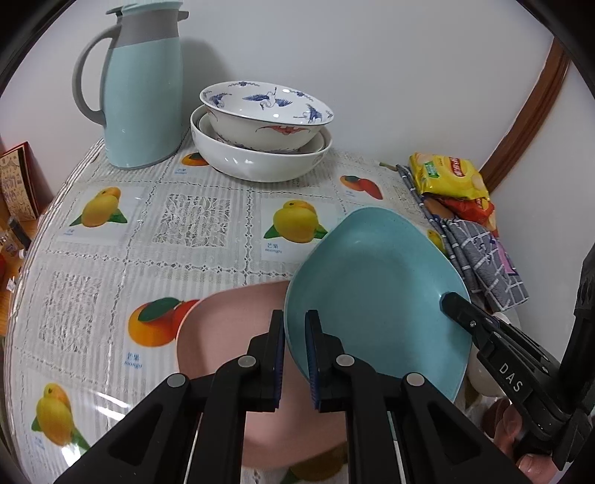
how much farther is pixel (305, 184) compared to the pink plate at (231, 335)
(Unit: millimetres) No need to be exact. ~142 mm.
Identify the one closer to the camera: pixel (284, 134) or pixel (414, 201). Pixel (284, 134).
Work out how far pixel (293, 369) is from the camera's viewpoint. (Unit: millimetres) No need to be exact. ~172 mm.
Is pixel (454, 374) at less than 57 mm from the camera? No.
